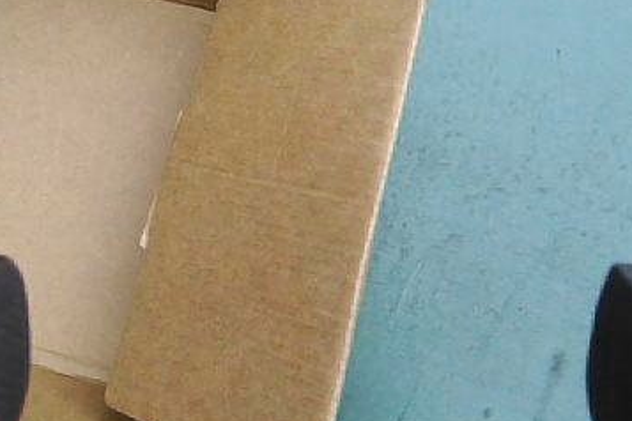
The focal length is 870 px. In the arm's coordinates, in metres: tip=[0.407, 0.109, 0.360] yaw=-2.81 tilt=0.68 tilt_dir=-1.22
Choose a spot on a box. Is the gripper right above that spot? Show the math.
Box: at (115, 75)
Going straight down, the gripper lands at: (304, 357)
Offset right in the picture ≈ -0.094 m
Offset up in the picture ≈ 0.131 m
Picture right, in the arm's axes = (cos(yaw), sin(yaw)) = (cos(-2.81), sin(-2.81)) = (-0.946, -0.326)
Picture up, in the arm's axes = (-sin(yaw), cos(yaw)) = (0.326, -0.946)
Move = offset right × picture right + offset up × picture up = -0.094 × (-0.946, -0.326) + 0.131 × (0.326, -0.946) = (0.132, -0.093) m
New position = tip + move = (0.407, 0.109) + (0.132, -0.093) = (0.539, 0.016) m
Distance to move = √(0.132² + (-0.093)²) = 0.161 m
Lined up (within 0.02 m)? 0.161 ≥ 0.02, so no
